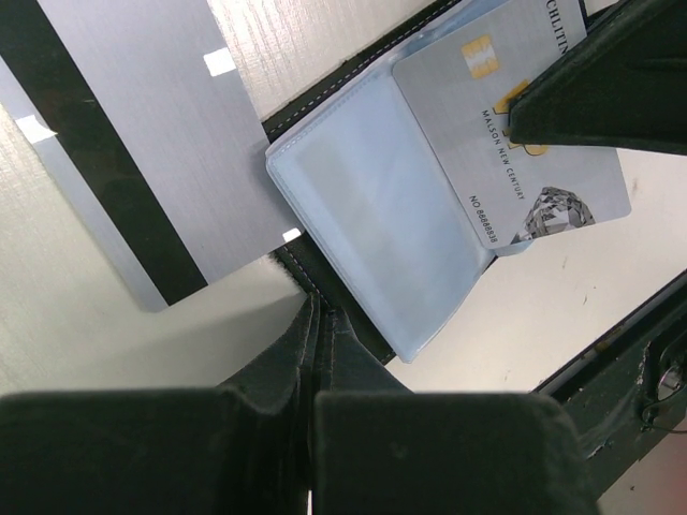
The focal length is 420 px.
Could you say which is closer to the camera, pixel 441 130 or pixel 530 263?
pixel 441 130

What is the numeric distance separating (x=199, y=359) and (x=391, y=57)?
117 millimetres

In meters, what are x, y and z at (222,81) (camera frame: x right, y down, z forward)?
(-0.035, -0.051, 0.117)

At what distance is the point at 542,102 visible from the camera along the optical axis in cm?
12.5

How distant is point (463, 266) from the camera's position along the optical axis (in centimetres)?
16.8

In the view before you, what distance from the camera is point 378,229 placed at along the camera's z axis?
0.144 metres

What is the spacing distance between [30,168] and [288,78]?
72 mm

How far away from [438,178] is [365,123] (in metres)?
0.036

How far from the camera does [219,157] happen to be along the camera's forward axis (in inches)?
4.81

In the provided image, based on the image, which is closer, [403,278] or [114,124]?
[114,124]

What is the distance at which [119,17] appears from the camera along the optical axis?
4.02 inches

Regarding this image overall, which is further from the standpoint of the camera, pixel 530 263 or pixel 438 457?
pixel 530 263

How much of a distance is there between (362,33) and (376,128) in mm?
30

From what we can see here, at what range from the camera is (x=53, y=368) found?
0.117 meters

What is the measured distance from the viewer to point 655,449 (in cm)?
35.0

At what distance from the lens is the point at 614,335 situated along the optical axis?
27.1 cm

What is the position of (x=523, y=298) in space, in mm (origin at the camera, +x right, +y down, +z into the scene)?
(89, 18, 211)

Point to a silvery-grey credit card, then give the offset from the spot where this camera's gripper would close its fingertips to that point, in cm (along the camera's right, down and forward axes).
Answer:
(505,140), offset (6.0, -6.0, -0.9)
